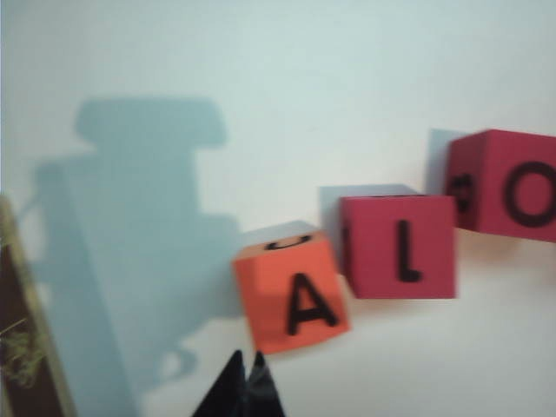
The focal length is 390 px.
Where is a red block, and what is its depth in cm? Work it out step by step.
Pixel: (398, 236)
Opposite edges: (398, 196), (398, 298)
Size in the image = 298 - 196 = 102 px
Actual size ≈ 5.0 cm
Distance = focal length * actual size / size in the image = 390 * 5.0 / 102 = 19.1 cm
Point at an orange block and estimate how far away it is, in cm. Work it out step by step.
Pixel: (287, 277)
Opposite edges: (243, 303), (338, 282)
Size in the image = sqrt((338 - 243)^2 + (303 - 282)^2) = 97 px
Actual size ≈ 4.9 cm
Distance = focal length * actual size / size in the image = 390 * 4.9 / 97 = 19.7 cm
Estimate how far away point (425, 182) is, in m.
0.239
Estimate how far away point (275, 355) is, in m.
0.251
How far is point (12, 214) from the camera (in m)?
0.253
